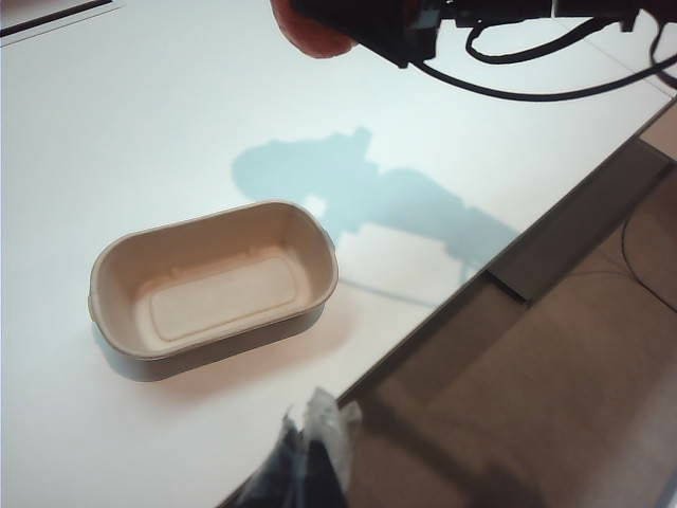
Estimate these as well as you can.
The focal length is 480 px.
(1) How big is the sideways gap from the hand to the beige lunchbox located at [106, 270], and which way (meters)? A rough figure will do. Leave out the unit. Positive means right.
Solution: -0.18
(2) How long is a straight line from the fingertips to the orange (meters)? A rough figure will do. Leave out the unit.
Solution: 0.29
(3) Distance from the jaw tips to the beige lunchbox along the approach axis (meters)? A rough figure will do. Leave out the unit.
Solution: 0.26
